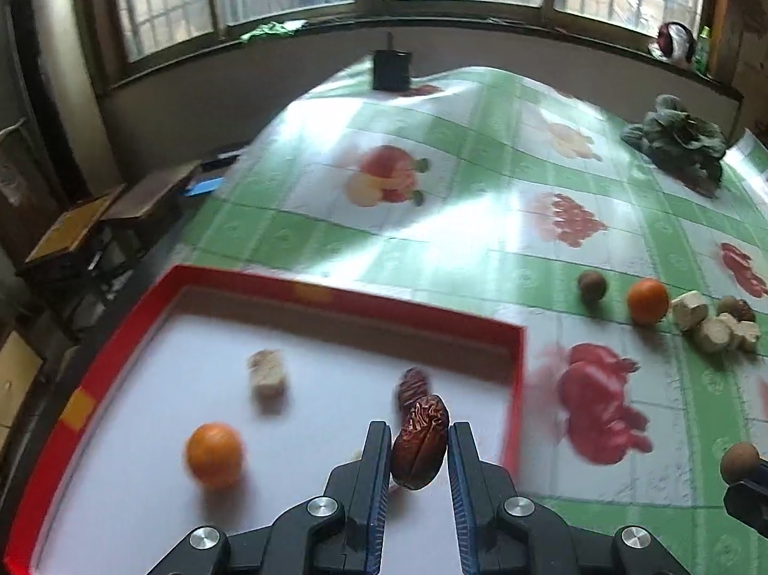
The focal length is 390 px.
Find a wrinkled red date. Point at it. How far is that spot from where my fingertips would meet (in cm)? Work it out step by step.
Where the fingertips would meet: pixel (416, 444), depth ~ 13.1 cm
Wrinkled red date: pixel (420, 447), depth ~ 11.3 cm
Ahead = object depth - fingertip depth = 11.3 - 13.1 = -1.8 cm
Right of the fingertips ~ 0.1 cm
Down from the fingertips ~ -0.4 cm
Straight-line distance = sqrt(ahead**2 + right**2 + down**2) = sqrt((-1.8)**2 + 0.1**2 + (-0.4)**2) = 1.8 cm
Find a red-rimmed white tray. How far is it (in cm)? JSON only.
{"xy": [109, 495], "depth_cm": 16.7}
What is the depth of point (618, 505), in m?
0.180
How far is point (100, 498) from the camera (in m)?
0.164
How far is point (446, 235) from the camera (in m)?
0.326
